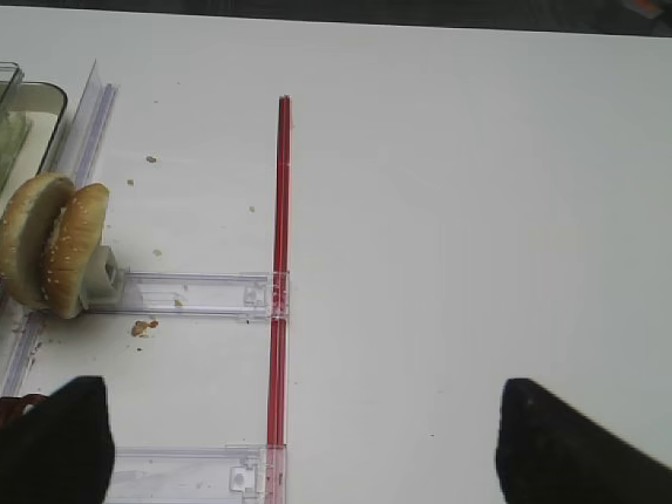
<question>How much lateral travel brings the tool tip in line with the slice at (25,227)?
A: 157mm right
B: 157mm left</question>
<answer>B</answer>
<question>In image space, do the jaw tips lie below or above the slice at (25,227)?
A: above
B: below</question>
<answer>B</answer>
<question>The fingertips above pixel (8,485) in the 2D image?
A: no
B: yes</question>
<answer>B</answer>
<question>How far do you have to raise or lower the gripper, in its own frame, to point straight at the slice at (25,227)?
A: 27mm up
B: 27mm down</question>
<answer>B</answer>
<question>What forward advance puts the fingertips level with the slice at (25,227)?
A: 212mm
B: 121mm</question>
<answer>A</answer>
